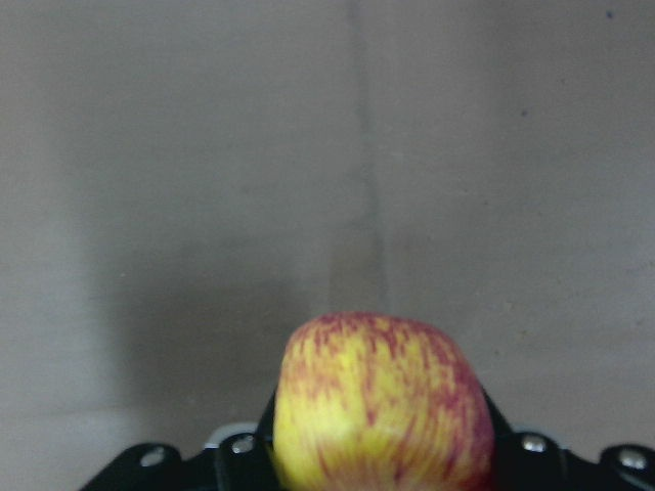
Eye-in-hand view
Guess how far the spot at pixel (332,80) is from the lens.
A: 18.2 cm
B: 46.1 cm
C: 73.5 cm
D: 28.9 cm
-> A
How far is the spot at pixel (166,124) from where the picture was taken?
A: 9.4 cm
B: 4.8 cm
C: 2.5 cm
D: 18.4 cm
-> D
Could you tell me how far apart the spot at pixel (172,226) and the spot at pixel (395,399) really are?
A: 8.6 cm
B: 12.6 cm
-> B
